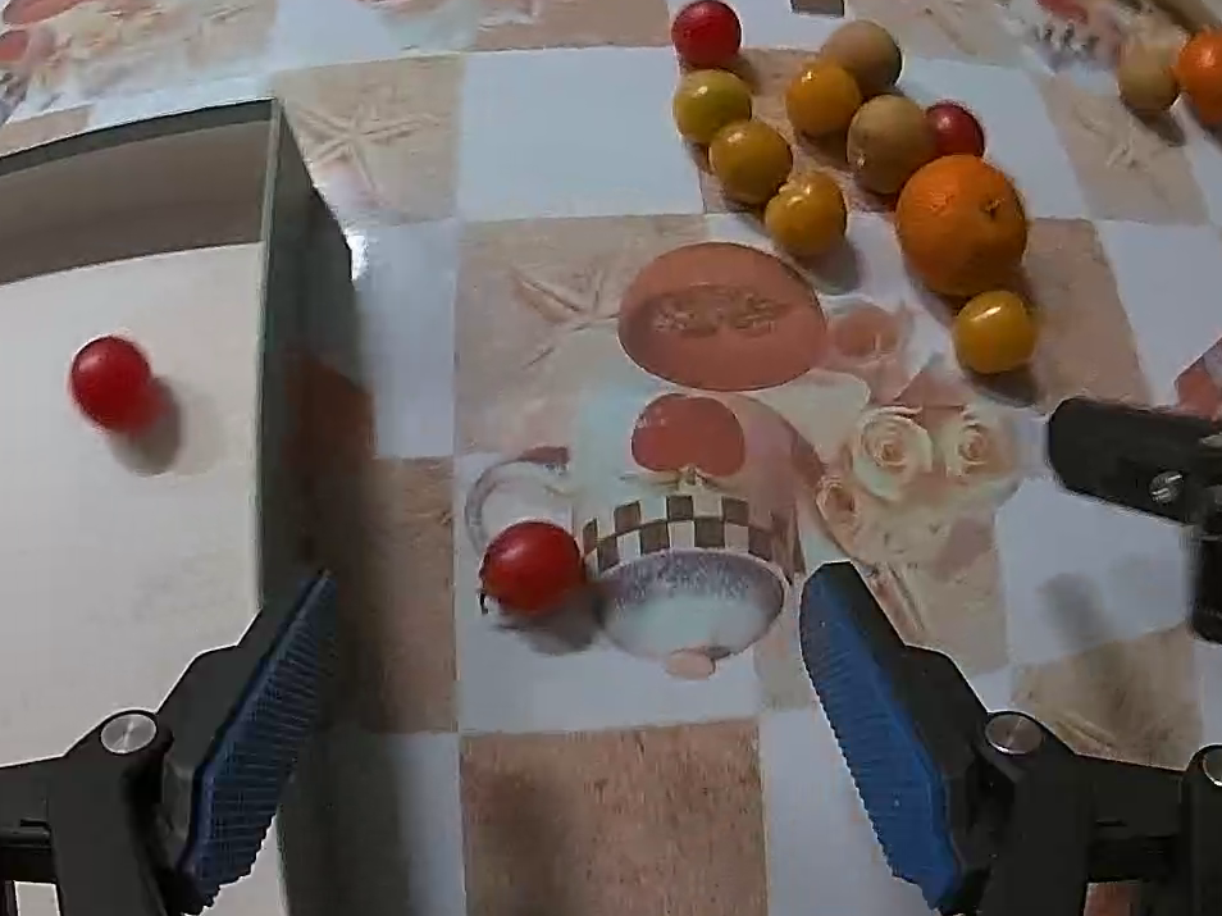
The Euclidean distance from the red tomato near column 532, row 569 to the white tray near column 19, row 575 measures 13.5 cm.
The red tomato near column 532, row 569 is approximately 2.1 cm in width.
Seen from the camera, the white tray lies at a depth of 16.3 cm.
